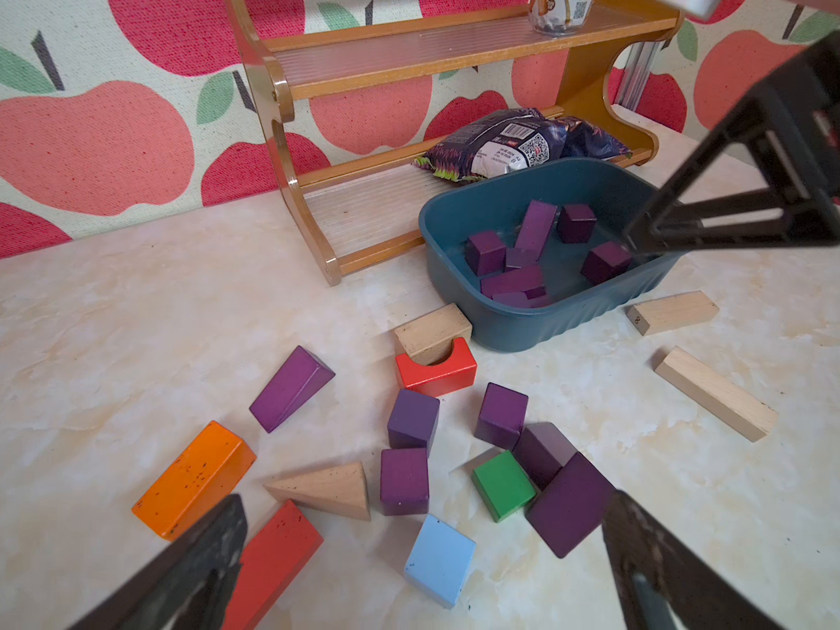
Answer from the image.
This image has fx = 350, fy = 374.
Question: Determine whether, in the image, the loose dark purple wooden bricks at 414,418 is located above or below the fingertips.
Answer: The loose dark purple wooden bricks at 414,418 appears above the fingertips in the image.

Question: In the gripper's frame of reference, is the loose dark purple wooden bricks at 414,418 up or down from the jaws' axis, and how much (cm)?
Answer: The gripper should go 8 centimetres down.

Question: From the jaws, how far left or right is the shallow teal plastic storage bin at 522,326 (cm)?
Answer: 8 centimetres to the right or so.

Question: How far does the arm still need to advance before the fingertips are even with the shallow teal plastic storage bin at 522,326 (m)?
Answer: 0.17 metres or so.

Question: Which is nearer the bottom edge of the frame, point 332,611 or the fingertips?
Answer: Point 332,611 is closer to the bottom edge than the fingertips.

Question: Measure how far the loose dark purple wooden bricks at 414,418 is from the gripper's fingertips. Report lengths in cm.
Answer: About 14 centimetres straight-line.

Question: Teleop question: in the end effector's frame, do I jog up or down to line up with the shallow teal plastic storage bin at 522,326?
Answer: It's down.

